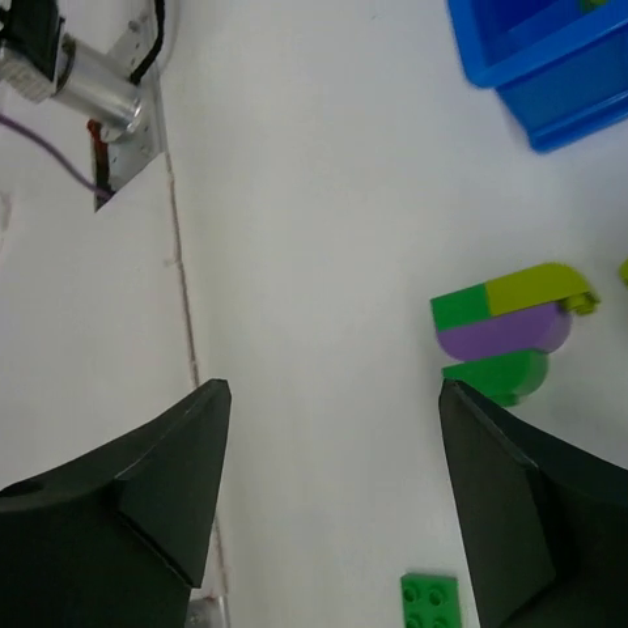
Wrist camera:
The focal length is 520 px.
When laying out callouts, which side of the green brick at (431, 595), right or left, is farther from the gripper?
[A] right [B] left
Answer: A
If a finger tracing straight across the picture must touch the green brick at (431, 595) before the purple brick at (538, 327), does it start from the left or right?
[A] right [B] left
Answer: B
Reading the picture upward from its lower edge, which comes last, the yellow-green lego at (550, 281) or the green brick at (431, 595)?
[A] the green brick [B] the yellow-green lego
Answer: B
